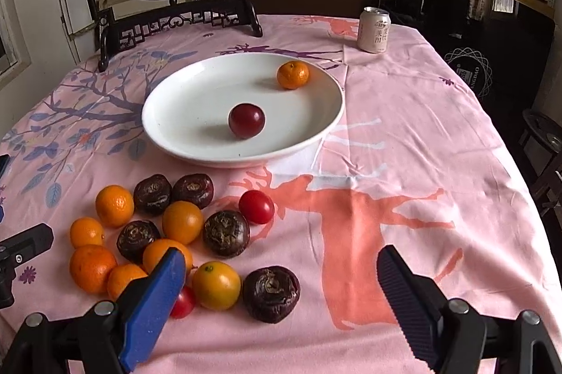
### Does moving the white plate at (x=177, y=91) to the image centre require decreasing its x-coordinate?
no

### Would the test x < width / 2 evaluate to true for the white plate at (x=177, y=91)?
yes

